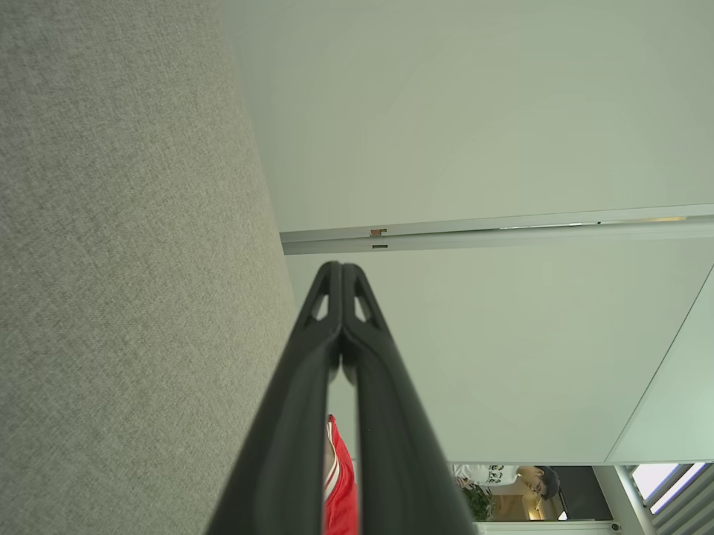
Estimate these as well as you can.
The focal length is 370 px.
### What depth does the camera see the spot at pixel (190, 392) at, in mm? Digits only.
223

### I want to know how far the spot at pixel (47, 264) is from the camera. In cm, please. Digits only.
12.9

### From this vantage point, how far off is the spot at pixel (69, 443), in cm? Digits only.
13.9

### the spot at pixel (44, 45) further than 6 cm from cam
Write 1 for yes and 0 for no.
1

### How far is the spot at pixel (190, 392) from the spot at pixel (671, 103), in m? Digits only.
0.855

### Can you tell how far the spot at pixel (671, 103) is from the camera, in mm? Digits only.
640

